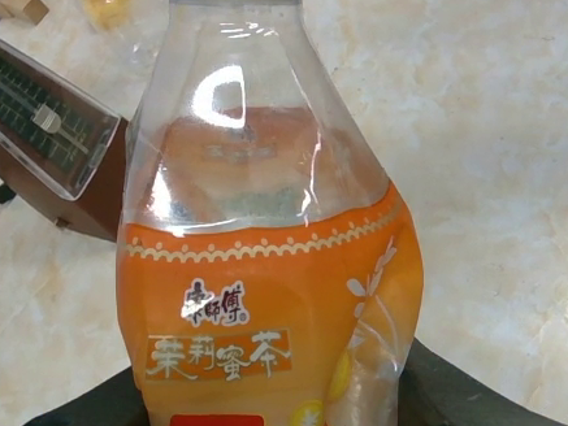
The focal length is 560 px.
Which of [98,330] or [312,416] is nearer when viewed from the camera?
[312,416]

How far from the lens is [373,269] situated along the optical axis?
0.093 m

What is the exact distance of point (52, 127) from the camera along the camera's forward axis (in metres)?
0.405

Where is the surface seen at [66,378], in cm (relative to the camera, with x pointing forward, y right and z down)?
(43.0, -16.9, 12.9)

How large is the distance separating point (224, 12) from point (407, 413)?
2.89 inches

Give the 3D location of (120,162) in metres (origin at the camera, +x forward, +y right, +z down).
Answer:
(0.445, -0.129, -0.039)

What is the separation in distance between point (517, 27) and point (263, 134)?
414 mm

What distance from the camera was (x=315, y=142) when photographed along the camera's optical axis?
0.311 feet

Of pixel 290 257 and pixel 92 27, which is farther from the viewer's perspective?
pixel 92 27

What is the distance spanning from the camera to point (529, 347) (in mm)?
331

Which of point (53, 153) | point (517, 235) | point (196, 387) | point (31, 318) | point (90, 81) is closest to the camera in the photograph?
point (196, 387)

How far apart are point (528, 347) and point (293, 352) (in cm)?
29.4

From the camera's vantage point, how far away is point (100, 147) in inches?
17.15

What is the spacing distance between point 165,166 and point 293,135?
0.021m

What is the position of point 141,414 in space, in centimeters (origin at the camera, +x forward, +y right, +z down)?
(7.8, -2.0, 2.9)

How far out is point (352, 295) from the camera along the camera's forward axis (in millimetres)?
89

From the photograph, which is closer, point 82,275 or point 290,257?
point 290,257

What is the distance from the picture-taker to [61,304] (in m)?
0.465

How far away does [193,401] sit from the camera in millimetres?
80

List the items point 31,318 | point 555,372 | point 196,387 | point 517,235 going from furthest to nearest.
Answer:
point 31,318 > point 517,235 > point 555,372 > point 196,387

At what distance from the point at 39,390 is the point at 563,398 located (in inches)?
14.70

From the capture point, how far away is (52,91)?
0.406 metres

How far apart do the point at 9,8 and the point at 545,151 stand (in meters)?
0.606
